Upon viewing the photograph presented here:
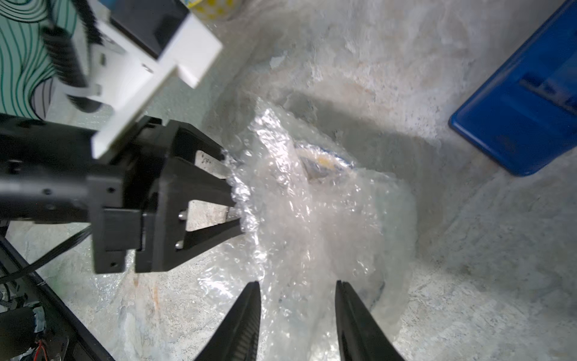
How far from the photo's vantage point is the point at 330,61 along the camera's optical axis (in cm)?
21.4

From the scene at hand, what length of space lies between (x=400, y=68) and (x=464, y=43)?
0.168 feet

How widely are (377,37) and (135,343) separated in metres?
0.434

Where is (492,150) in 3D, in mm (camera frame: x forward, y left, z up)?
(147, -145, 19)

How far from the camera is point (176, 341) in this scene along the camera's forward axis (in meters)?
0.233

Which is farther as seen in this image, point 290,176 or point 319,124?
point 319,124

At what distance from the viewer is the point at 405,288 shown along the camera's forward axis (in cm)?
16.2

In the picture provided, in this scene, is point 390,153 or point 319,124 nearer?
point 390,153

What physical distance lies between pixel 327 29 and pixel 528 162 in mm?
205

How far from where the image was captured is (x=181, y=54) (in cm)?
10.8

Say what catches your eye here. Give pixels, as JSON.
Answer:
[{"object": "bowl", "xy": [324, 160]}]

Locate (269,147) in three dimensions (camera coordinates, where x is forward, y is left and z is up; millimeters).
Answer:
(133, 15, 19)

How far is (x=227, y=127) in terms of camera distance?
0.809 feet

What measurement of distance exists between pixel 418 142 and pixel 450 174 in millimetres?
34

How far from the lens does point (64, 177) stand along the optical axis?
0.109m

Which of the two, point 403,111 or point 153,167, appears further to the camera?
point 403,111

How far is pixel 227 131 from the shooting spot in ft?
0.807

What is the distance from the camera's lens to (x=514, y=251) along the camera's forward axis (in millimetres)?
144
